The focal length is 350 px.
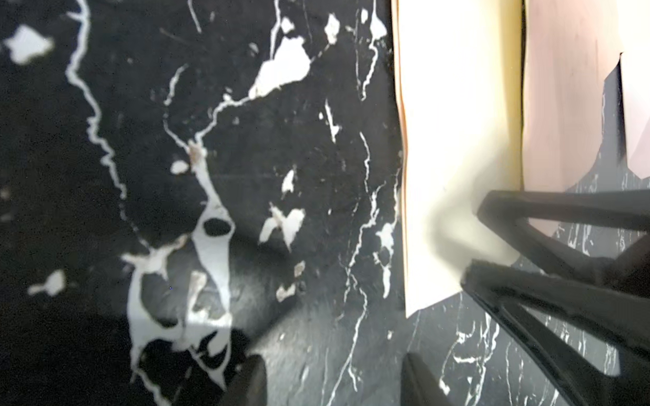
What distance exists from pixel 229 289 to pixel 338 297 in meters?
0.04

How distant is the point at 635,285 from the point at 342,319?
106mm

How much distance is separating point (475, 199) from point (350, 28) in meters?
0.10

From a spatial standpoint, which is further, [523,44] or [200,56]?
[523,44]

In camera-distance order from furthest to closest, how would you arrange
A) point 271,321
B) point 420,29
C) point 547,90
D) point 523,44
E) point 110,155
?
1. point 547,90
2. point 523,44
3. point 420,29
4. point 271,321
5. point 110,155

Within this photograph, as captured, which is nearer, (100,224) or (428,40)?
(100,224)

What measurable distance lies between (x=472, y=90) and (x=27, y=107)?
15.8 centimetres

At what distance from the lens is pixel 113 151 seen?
75 millimetres

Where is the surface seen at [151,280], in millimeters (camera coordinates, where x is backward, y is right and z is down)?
(-83, -39, 16)

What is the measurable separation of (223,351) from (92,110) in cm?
6.3

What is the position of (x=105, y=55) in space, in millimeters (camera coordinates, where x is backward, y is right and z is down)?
(-72, -45, -29)

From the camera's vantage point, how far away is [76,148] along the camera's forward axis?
0.07 metres

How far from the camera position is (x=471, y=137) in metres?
0.16

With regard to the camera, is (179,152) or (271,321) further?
(271,321)

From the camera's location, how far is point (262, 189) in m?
0.10

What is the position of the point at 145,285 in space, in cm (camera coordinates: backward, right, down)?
(-8.3, -4.0, 1.7)

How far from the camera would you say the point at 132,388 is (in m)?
0.08

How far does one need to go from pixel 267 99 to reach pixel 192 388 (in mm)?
72

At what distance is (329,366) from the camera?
12.2 cm

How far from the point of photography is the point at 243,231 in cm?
9.6

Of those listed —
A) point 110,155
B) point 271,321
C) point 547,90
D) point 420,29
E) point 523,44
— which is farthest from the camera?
point 547,90

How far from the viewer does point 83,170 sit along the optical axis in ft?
0.24

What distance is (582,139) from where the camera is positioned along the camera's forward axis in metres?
0.26
